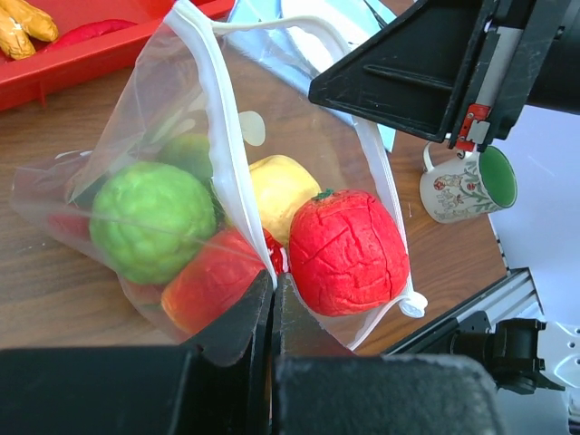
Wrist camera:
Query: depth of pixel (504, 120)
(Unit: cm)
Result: 14.1 cm.
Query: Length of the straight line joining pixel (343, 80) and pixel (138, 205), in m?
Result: It comes to 0.133 m.
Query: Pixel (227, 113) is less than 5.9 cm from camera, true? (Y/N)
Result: N.
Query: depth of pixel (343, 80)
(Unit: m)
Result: It's roughly 0.188 m from the lens.
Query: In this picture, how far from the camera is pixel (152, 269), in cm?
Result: It's 20.7 cm away.
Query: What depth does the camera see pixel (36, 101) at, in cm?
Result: It's 33.3 cm away.
